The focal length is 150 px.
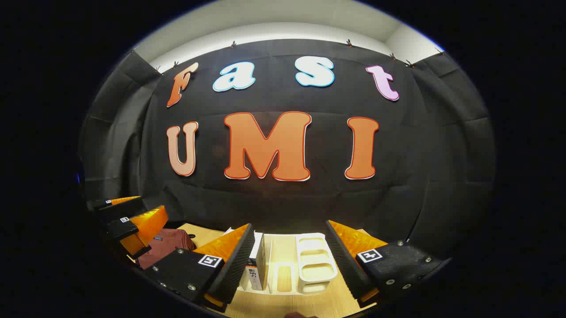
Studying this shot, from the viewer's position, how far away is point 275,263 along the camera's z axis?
0.417 metres

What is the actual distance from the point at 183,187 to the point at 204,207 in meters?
0.170

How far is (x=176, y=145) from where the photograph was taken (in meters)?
0.583

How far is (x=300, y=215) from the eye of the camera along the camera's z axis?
1.963 ft

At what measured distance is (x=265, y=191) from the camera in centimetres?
58.0

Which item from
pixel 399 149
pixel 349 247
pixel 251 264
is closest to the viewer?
pixel 349 247

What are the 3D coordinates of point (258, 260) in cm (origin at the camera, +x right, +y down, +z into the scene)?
(-6.5, 29.0, 28.1)

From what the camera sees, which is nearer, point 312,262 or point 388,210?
point 312,262

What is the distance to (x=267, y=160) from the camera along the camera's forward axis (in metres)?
0.551

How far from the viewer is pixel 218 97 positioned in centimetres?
56.0

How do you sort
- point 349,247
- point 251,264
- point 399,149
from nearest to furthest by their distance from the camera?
point 349,247 < point 251,264 < point 399,149

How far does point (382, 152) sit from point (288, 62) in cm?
65.6

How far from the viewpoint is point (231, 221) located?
0.636 metres

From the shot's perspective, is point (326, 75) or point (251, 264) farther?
point (326, 75)

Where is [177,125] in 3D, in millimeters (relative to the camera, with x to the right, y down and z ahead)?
(-562, -224, 574)

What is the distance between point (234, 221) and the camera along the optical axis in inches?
25.07

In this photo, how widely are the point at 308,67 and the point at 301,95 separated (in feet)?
0.672

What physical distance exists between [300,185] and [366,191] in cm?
30.8

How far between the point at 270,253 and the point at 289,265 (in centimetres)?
10.5

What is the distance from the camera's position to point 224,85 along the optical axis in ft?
1.865

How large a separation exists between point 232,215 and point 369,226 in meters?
0.730

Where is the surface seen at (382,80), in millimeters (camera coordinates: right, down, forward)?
(523, -497, 492)

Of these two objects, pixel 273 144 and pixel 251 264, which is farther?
pixel 273 144
